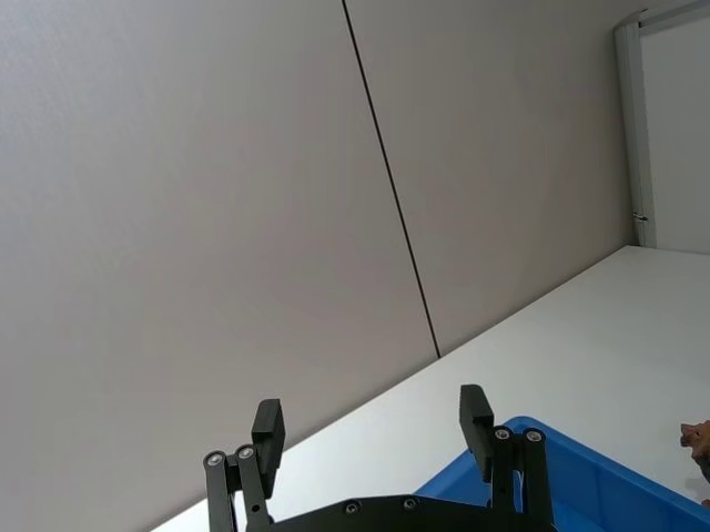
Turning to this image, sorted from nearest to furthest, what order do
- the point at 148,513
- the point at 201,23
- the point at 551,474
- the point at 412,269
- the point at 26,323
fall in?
the point at 551,474, the point at 26,323, the point at 201,23, the point at 148,513, the point at 412,269

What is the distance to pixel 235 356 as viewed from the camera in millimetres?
479

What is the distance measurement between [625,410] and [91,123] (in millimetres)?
572

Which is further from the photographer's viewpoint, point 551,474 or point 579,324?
point 579,324

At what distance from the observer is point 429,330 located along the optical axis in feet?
1.959

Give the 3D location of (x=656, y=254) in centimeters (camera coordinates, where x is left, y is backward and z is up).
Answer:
(-47.8, -69.1, 0.8)

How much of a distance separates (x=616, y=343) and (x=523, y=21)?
435 mm

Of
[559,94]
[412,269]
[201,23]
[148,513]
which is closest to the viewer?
[201,23]

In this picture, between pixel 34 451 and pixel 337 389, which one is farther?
pixel 337 389

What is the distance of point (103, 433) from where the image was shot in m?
0.426

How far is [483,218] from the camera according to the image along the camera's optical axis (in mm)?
609

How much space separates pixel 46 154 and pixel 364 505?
0.407m

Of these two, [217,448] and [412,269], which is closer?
[217,448]

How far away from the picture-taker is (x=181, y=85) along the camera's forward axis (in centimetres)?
41.9

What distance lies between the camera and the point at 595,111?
67.0 centimetres

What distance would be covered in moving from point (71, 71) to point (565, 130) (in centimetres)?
62.4

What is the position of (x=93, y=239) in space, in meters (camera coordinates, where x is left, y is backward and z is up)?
(0.245, -0.403, 0.018)

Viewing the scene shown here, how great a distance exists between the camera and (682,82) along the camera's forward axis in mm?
591

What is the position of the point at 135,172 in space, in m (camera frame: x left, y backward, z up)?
(0.209, -0.412, 0.083)

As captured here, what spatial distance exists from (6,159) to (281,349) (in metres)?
0.314

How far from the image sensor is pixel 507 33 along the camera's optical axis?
576mm

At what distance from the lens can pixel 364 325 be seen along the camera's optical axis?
1.798ft

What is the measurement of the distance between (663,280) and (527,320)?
7.96 inches
